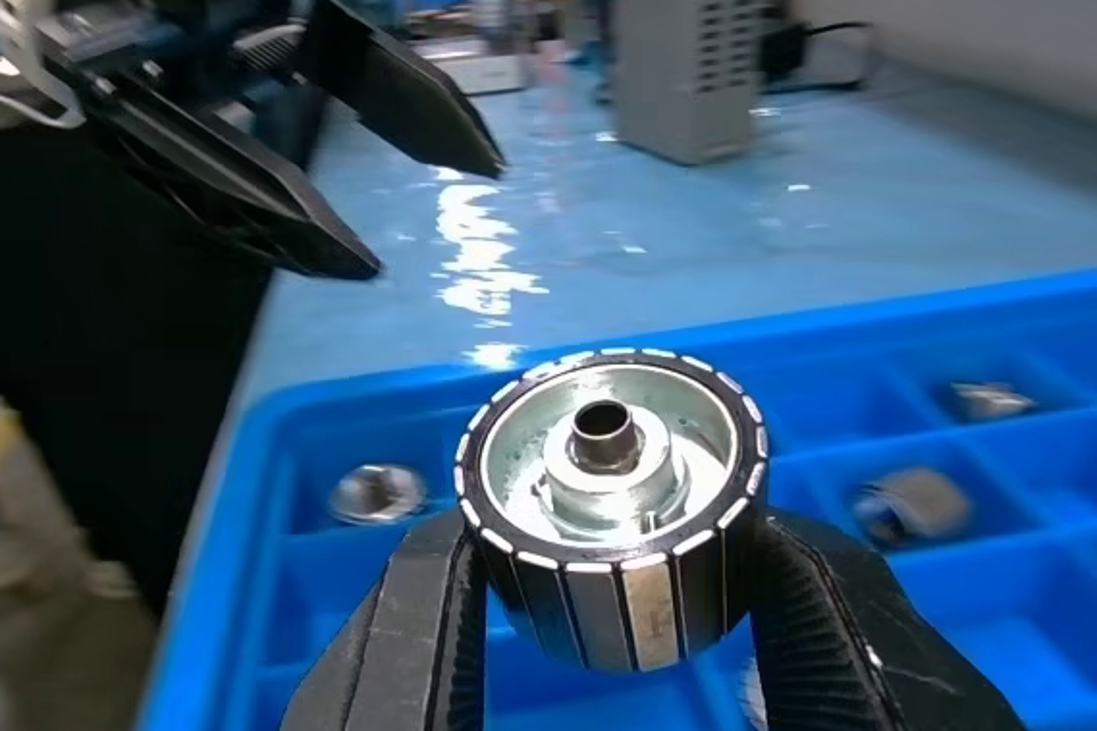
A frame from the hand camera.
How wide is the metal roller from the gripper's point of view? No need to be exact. Just about 3 centimetres.
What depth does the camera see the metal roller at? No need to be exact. It's roughly 9 centimetres from the lens.
